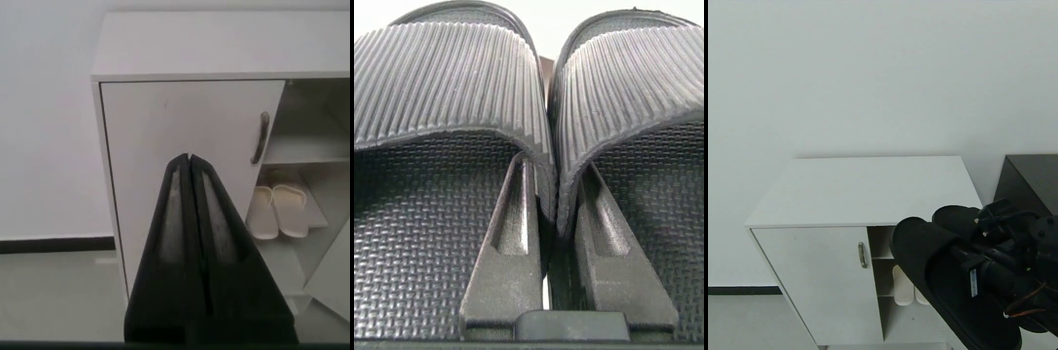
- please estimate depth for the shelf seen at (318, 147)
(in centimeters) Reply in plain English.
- The distance between the lens and the shelf seen at (318, 147) is 71.5 cm.
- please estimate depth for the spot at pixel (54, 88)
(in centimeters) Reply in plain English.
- The distance between the lens and the spot at pixel (54, 88) is 74.6 cm.
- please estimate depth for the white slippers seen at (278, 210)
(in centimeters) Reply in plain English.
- The distance between the lens and the white slippers seen at (278, 210) is 85.1 cm.
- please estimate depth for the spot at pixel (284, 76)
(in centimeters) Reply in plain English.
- The distance between the lens and the spot at pixel (284, 76) is 44.9 cm.
